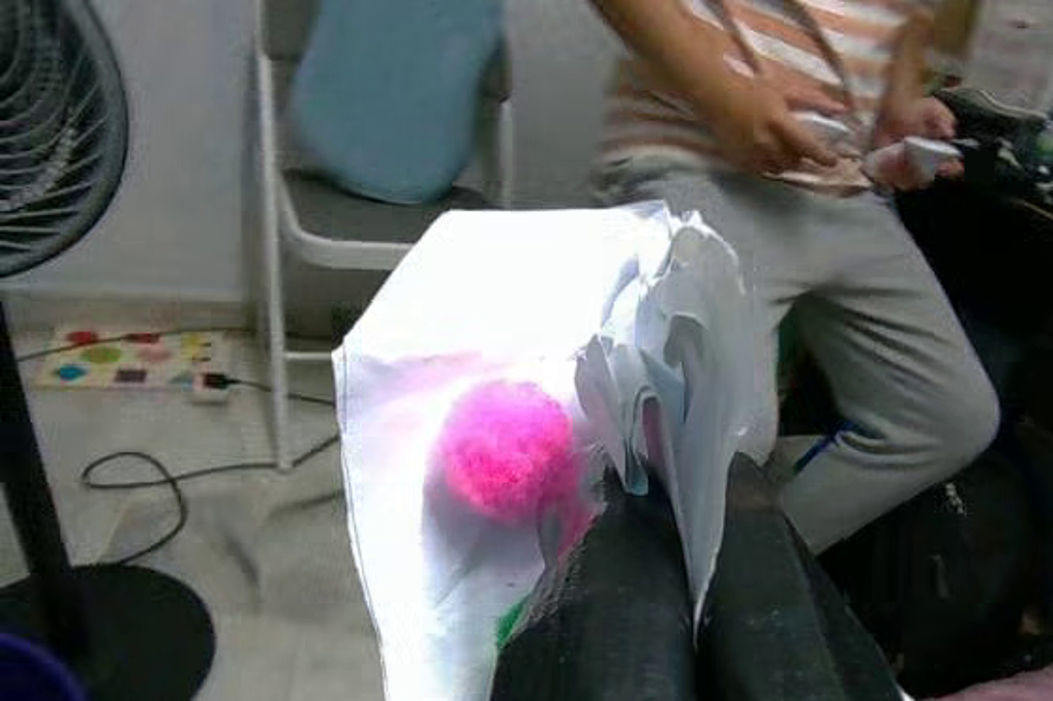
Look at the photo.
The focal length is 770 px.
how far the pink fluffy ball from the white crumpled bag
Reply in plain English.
The pink fluffy ball and the white crumpled bag sit about 1.8 cm from each other.
